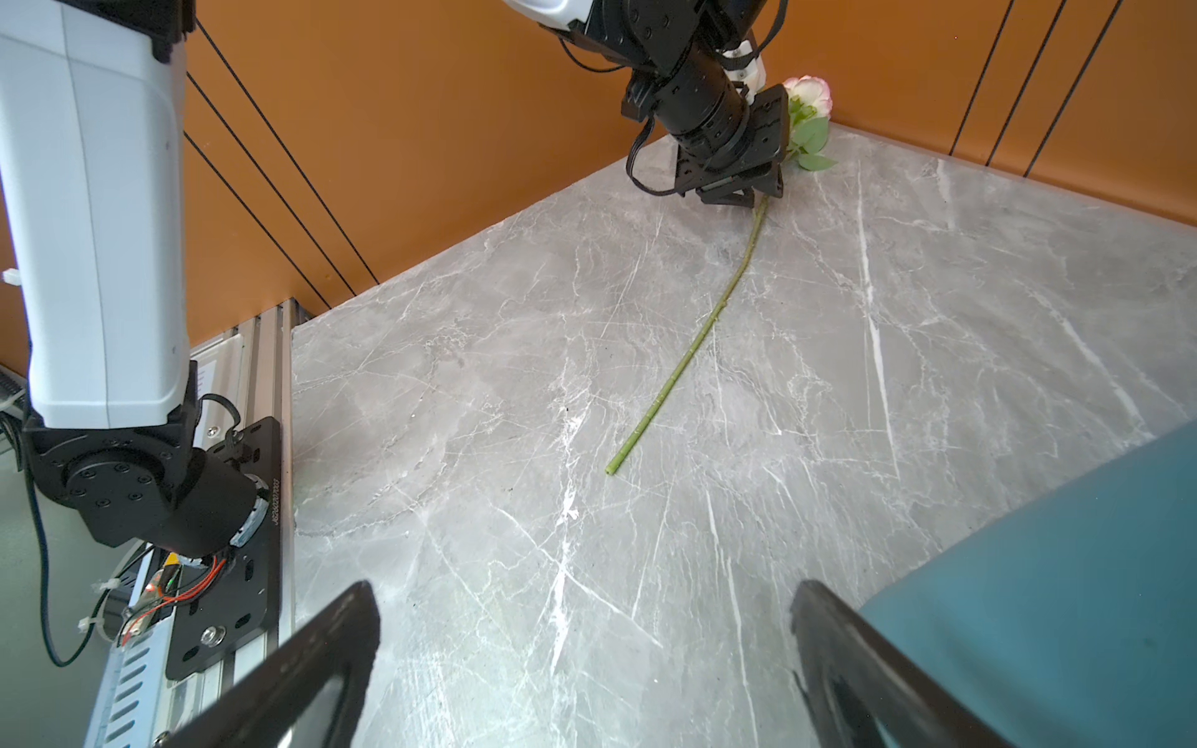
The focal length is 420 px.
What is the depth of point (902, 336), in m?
0.32
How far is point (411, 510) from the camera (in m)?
0.32
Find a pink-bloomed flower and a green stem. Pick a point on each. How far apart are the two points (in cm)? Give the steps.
Pink-bloomed flower: at (808, 89), depth ≈ 49.4 cm
Green stem: at (762, 209), depth ≈ 45.6 cm
Offset across the image ≈ 16.1 cm
Depth offset = 49.4 - 45.6 = 3.8 cm
Distance = √(offset across the image² + depth offset²) = √(16.1² + 3.8²) = 16.5 cm
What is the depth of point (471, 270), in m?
0.51
